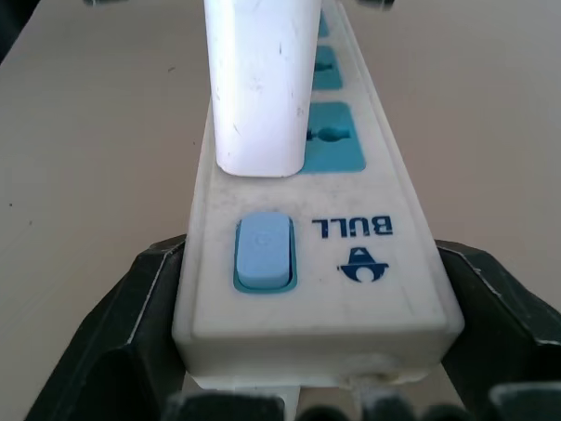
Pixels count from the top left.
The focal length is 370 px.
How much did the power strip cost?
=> Can't tell from the photo
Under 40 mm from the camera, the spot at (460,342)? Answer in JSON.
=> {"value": false}
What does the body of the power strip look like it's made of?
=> It seems to be made of hard plastic.
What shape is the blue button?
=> A rounded rectangle
